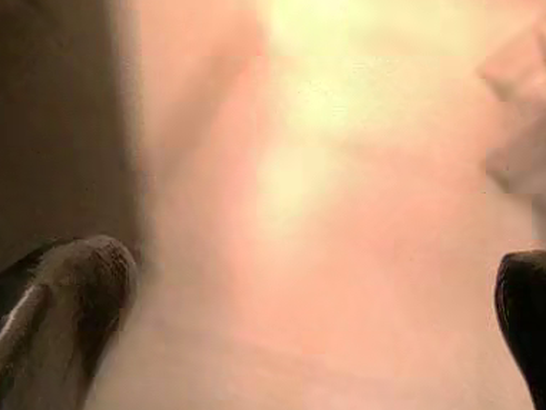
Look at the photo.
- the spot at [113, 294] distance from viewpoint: 9.8 cm.
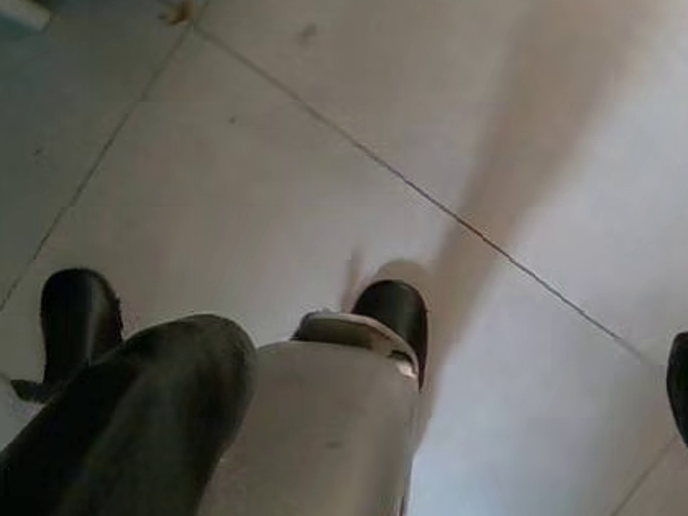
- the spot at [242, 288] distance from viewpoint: 63.1 cm.
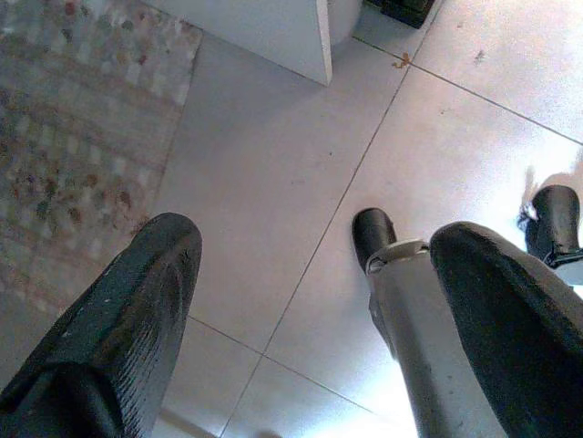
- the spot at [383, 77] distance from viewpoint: 60.7 cm.
